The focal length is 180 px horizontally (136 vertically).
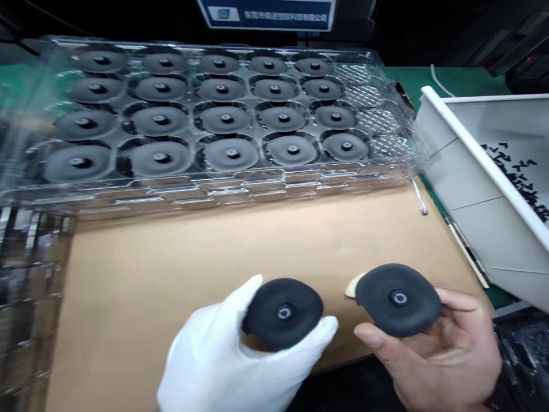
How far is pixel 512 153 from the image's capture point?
0.878 ft

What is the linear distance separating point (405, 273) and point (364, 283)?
0.119 ft

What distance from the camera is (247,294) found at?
0.151 meters

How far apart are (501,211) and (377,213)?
15.1cm

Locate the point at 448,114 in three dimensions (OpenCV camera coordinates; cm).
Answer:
(23.2, -16.6, 19.6)

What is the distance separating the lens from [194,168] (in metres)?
0.238

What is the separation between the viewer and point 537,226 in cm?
12.9

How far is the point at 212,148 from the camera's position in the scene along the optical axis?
24.7 cm

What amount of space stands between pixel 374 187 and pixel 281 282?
9.51 inches

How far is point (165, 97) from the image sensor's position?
283 millimetres

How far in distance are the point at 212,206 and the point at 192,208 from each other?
2.6 centimetres

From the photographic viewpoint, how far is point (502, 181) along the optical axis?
15.1 centimetres

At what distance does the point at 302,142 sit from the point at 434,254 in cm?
29.2

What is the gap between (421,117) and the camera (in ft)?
0.808

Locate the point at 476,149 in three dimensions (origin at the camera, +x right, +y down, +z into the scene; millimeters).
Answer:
(248, -96, 171)

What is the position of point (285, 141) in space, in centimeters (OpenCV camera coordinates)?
(1.6, -11.1, 24.1)

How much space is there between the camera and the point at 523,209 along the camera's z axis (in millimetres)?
137

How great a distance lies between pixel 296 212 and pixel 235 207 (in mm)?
90

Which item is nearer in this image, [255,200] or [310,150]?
[310,150]

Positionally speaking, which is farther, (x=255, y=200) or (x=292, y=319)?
(x=255, y=200)
